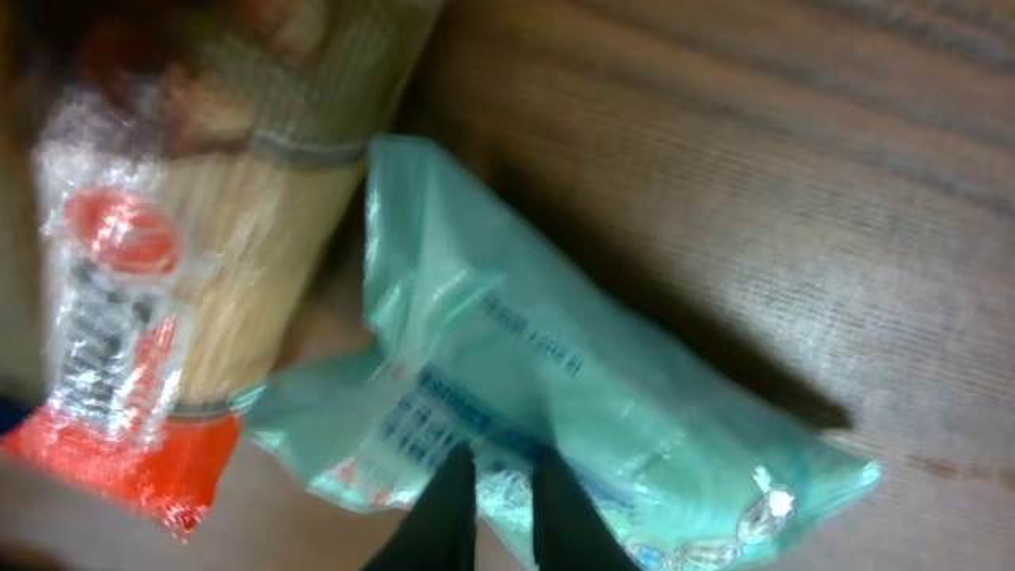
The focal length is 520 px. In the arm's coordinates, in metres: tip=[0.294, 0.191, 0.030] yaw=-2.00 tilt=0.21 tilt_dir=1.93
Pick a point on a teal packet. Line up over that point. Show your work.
Teal packet: at (554, 365)
Spot straight below the gripper: (503, 462)
Error right in the image ~ 0.008 m
Error up in the image ~ 0.017 m
Image right, in the arm's axes = (cos(yaw), sin(yaw)) = (cos(-2.00), sin(-2.00)) = (-0.416, -0.909)
Image up, in the arm's axes = (-sin(yaw), cos(yaw)) = (0.909, -0.416)
Move = error right * image right + error up * image up = 0.008 * (-0.416, -0.909) + 0.017 * (0.909, -0.416) = (0.012, -0.014) m
New position = tip + move = (0.294, 0.191) + (0.012, -0.014) = (0.306, 0.177) m
Length of the move = sqrt(0.012**2 + (-0.014)**2) = 0.018 m
Lined up to begin with (within 0.02 m)? 0.018 < 0.02, so yes
